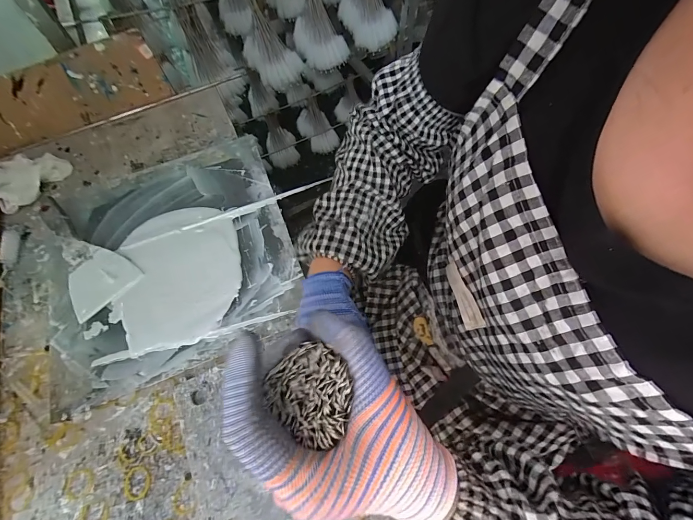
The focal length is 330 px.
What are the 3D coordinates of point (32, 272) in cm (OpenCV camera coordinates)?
(-45.0, 1.8, 47.1)

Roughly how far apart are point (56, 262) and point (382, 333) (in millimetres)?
484

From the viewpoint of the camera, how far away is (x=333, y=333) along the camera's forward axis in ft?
0.608

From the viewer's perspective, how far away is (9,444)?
0.378m

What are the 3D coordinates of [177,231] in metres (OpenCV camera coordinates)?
(-0.248, -0.042, 0.481)

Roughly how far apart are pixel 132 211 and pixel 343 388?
486 millimetres

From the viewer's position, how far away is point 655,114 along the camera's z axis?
0.522 ft

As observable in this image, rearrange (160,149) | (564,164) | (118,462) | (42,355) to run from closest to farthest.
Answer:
(564,164) → (118,462) → (42,355) → (160,149)

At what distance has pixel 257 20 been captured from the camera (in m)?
0.737

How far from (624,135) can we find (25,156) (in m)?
0.773

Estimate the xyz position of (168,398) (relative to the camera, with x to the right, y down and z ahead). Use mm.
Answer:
(-216, 168, 399)

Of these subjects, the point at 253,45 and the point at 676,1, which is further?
the point at 253,45

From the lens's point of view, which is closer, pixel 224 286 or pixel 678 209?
pixel 678 209

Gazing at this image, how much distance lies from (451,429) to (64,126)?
78.6cm

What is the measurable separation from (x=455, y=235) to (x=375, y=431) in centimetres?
17.9

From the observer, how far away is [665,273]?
6.64 inches

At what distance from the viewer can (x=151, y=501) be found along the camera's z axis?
35.5cm

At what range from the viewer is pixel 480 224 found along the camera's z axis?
0.253 m

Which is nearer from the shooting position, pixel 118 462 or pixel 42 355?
pixel 118 462

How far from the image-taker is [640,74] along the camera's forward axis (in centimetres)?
15.9

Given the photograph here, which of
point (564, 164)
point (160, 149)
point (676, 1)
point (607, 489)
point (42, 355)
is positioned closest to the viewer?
point (676, 1)

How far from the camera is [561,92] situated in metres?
0.191

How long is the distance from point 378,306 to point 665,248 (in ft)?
1.195
